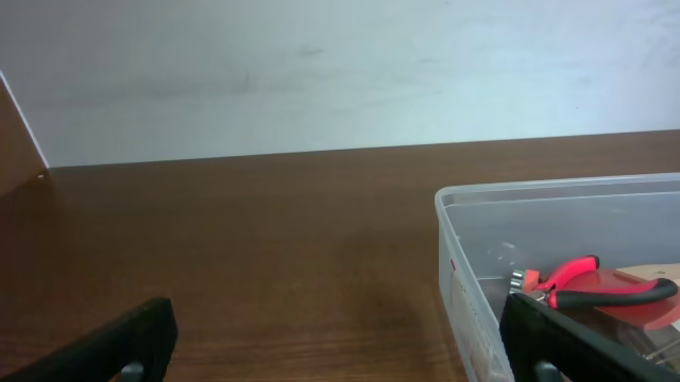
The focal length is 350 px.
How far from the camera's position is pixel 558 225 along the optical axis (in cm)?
30.0

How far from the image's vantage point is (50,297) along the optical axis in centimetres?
34.8

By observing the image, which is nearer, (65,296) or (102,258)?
(65,296)

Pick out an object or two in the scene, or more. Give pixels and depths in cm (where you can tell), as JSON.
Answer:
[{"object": "pliers", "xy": [611, 298], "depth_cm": 25.0}, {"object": "container", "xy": [469, 265]}]

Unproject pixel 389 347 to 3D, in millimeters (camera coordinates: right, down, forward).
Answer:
(38, 124, 274)

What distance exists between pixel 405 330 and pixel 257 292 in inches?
5.70

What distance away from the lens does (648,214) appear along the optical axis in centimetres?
30.2

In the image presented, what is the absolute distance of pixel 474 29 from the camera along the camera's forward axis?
0.54 meters

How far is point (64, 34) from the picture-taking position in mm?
542

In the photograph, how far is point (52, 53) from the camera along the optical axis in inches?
21.90

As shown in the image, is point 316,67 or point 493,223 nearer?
point 493,223

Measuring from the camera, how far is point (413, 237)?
1.297 ft

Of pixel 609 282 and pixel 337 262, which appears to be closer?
pixel 609 282

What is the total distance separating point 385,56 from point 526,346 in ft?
1.77

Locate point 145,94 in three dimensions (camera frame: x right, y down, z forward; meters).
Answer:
(-0.336, -0.166, 0.587)

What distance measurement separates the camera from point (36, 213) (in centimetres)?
50.1

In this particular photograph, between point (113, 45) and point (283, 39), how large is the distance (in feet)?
0.90

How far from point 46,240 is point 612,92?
88.7cm
